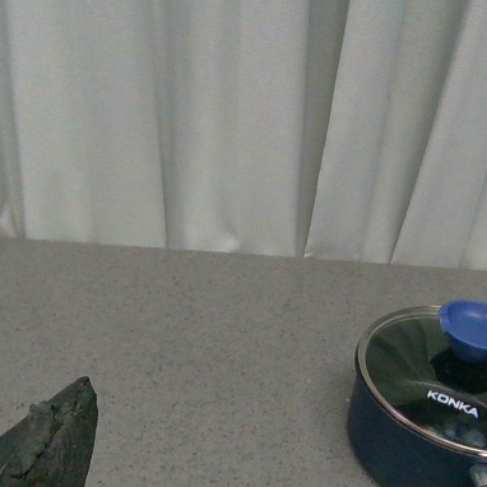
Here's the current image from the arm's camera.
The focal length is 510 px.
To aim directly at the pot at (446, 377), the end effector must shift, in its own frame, down.
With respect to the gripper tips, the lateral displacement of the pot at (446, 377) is 14 centimetres right.
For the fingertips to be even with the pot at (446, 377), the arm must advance 23 centimetres.
